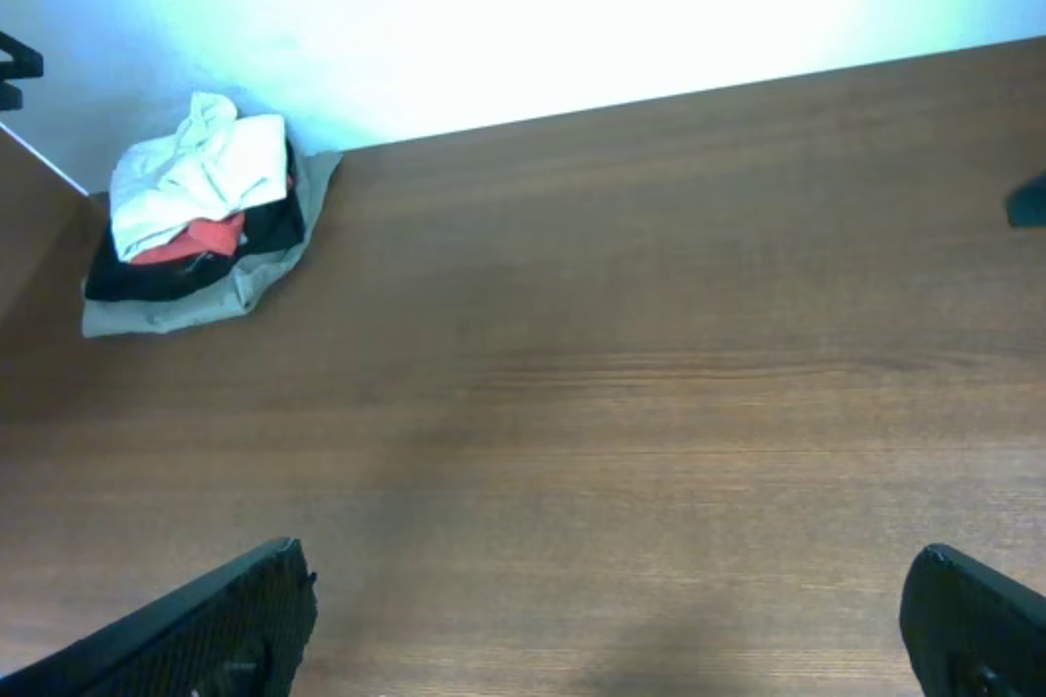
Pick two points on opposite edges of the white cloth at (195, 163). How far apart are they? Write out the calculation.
Actual span ≈ 22.8 cm
Endpoints: (111, 198), (283, 127)
Span in the image = √((283 − 111)² + (198 − 127)²) = 186 px
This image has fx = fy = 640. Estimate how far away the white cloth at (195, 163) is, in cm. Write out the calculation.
Distance = focal length × actual span ÷ span in the image = 640 × 22.8 ÷ 186 = 78.5 cm
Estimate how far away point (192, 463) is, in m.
0.68
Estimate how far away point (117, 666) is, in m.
0.06
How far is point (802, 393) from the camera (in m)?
0.56
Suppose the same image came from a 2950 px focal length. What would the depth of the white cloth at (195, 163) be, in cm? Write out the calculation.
Distance = focal length × actual span ÷ span in the image = 2950 × 22.8 ÷ 186 = 361.6 cm
